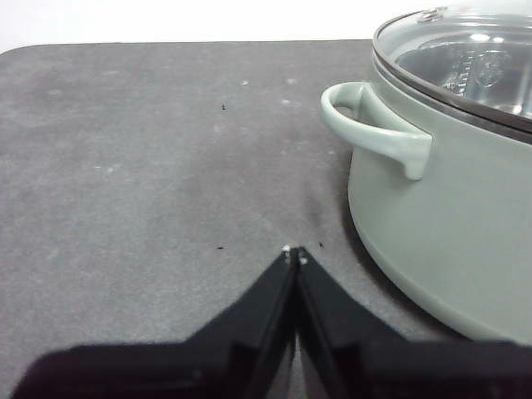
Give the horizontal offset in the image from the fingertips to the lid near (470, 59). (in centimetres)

It's 13.3 centimetres to the right.

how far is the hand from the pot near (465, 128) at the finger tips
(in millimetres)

100 millimetres.

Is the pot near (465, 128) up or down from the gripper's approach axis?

Go up.

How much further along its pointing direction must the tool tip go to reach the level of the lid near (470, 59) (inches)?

Still 8.5 inches.

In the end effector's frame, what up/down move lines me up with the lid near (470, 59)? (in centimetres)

Shift 4.2 centimetres up.

